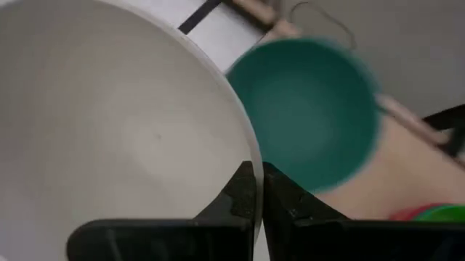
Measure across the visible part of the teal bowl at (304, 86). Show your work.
Physical size: about 16.2 cm
Opposite edges: (283, 39), (344, 180)
Apparent size = sqrt((344 - 283)^2 + (180 - 39)^2) = 154 px
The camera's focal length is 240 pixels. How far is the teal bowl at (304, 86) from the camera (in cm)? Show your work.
Depth = focal length * physical size / apparent size = 240 * 16.2 / 154 = 25.2 cm
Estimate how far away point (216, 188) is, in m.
0.132
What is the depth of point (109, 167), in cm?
15.0
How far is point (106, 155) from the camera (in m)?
0.149
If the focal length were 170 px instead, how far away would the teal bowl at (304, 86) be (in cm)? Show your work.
Depth = focal length * physical size / apparent size = 170 * 16.2 / 154 = 17.9 cm
